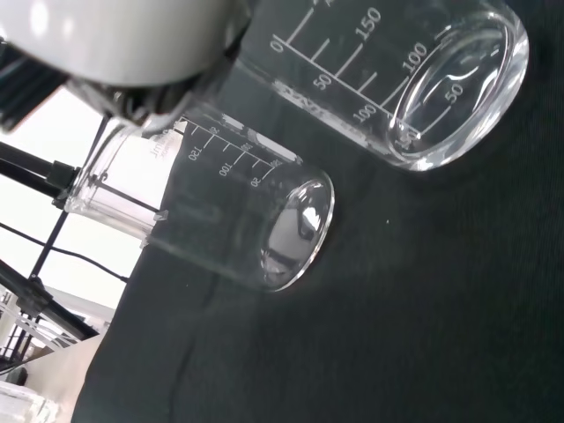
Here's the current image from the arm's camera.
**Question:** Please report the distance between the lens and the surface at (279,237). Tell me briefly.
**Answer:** It's about 265 millimeters away.

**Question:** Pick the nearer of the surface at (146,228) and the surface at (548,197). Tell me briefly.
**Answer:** The surface at (548,197), by the look of it.

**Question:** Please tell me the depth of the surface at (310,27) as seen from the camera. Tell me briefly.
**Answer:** Approximately 146 millimeters.

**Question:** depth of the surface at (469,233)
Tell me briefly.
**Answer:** 158 millimeters from the camera.

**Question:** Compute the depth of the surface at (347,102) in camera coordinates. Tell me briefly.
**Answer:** About 164 millimeters from the camera.

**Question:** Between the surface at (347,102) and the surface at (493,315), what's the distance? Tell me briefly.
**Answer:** Close to 73 millimeters.

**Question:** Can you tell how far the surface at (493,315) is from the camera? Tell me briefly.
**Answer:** Its depth is about 138 millimeters.

